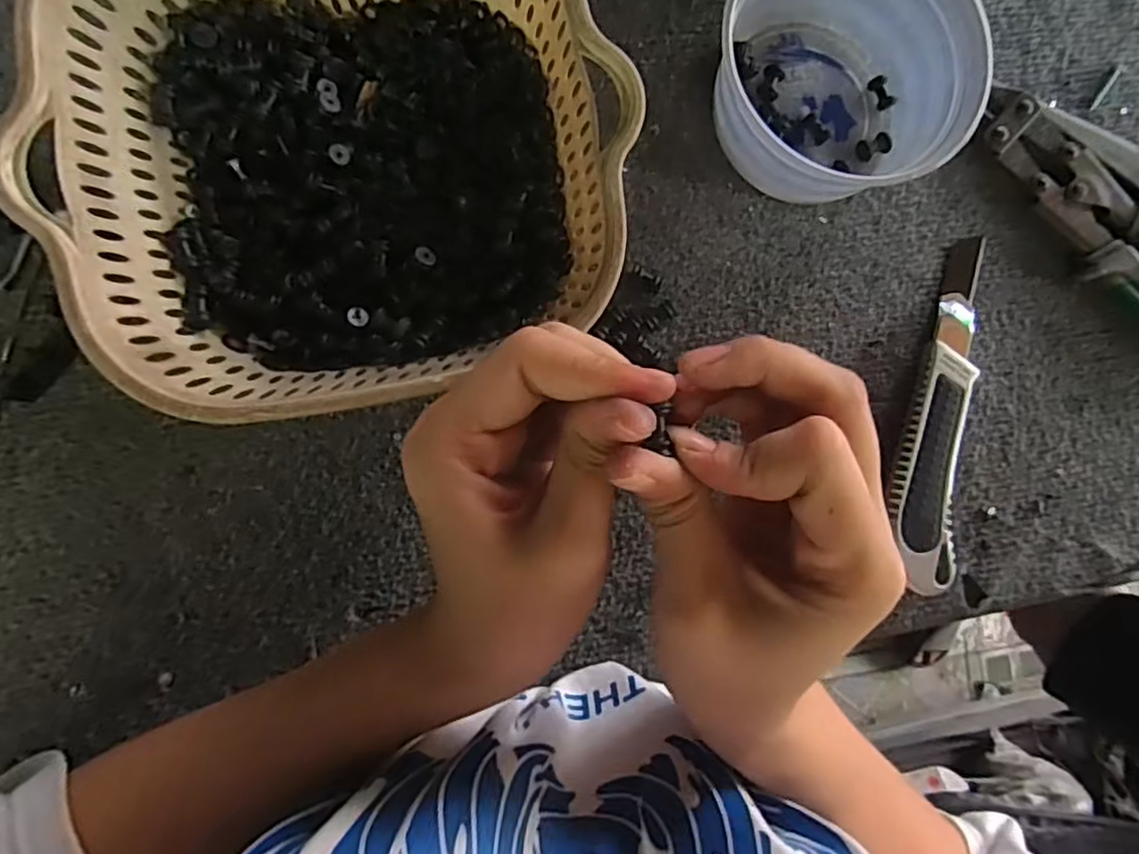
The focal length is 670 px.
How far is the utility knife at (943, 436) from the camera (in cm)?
33.9
